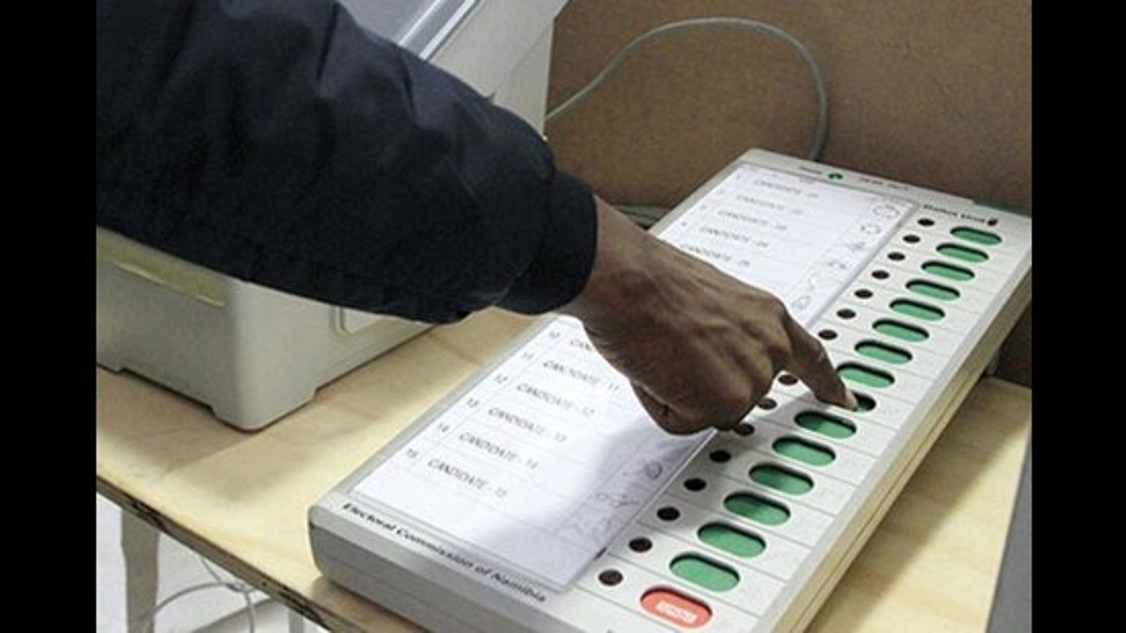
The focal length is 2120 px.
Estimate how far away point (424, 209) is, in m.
1.069
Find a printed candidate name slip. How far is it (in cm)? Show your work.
Pixel: (588, 418)
Edges: (437, 533), (850, 189)
Span in pixels = sqrt((850 - 437)^2 + (533 - 189)^2) = 537 px
Real span ≈ 31.8 cm
Distance from the camera = focal length * real span / span in pixels = 2120 * 31.8 / 537 = 125.5 cm
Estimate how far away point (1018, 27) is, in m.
1.481
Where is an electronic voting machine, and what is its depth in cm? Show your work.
Pixel: (697, 502)
Edges: (377, 601), (1028, 244)
Span in pixels = sqrt((1028 - 377)^2 + (601 - 244)^2) = 742 px
Real span ≈ 43.2 cm
Distance from the camera = focal length * real span / span in pixels = 2120 * 43.2 / 742 = 123.4 cm
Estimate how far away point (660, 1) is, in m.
1.636
